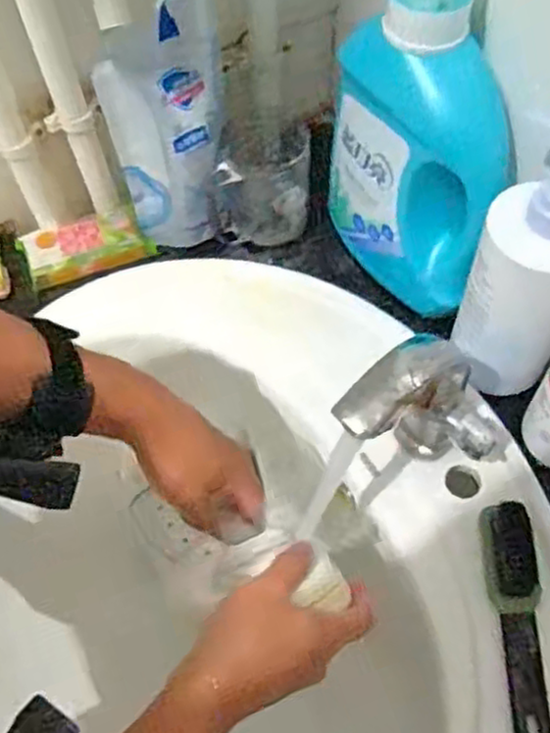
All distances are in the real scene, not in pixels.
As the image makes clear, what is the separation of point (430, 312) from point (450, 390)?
0.449ft

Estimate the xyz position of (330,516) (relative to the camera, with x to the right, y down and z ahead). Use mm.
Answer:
(44, 119, 562)

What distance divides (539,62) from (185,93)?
0.281 m

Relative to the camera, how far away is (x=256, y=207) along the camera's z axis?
0.656m

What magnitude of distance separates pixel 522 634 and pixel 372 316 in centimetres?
28.8

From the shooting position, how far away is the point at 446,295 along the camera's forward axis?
62.0 cm

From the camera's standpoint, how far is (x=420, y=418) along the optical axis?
1.758ft

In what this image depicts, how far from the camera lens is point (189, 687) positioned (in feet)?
1.245

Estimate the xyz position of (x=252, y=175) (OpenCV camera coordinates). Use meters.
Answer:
(-0.018, -0.161, 0.632)

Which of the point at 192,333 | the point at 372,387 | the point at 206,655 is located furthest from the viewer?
the point at 192,333

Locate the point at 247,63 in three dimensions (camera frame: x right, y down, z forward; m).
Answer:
(-0.023, -0.268, 0.667)

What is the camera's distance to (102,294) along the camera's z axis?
2.148ft

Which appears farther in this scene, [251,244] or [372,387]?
[251,244]

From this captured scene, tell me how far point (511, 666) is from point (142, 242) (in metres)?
0.474

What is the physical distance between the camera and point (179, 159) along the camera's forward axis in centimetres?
62.0

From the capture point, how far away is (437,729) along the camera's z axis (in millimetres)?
458

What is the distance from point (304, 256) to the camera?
0.705 meters

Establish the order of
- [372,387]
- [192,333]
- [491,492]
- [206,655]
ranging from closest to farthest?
[206,655], [372,387], [491,492], [192,333]

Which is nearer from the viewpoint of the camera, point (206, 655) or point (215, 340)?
point (206, 655)

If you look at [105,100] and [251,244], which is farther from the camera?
[251,244]

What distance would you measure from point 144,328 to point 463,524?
1.046 feet

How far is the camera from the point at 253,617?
407mm

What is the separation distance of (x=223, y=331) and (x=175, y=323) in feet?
0.137
